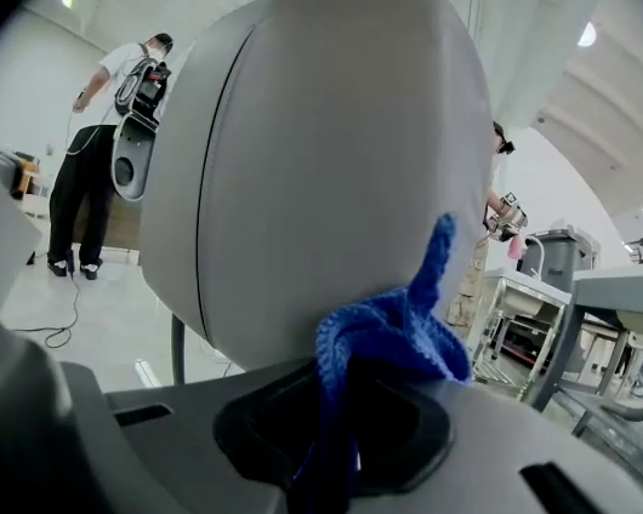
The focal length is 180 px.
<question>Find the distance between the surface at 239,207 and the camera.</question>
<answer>140 millimeters.</answer>
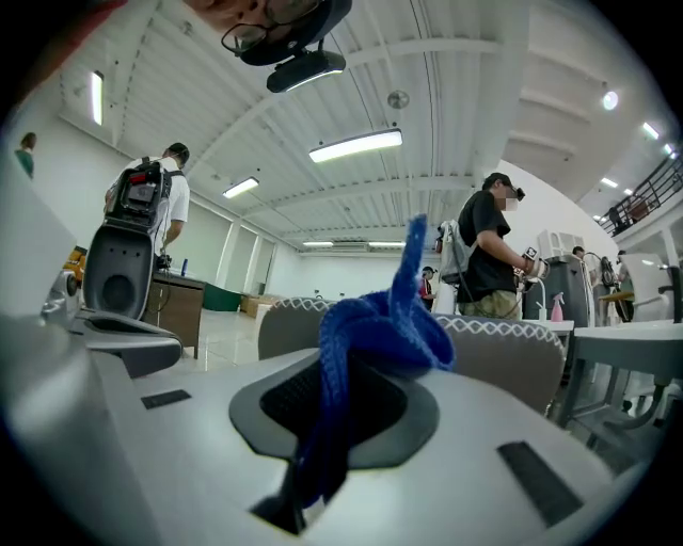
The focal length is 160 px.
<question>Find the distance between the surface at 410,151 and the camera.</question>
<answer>1882 millimeters.</answer>
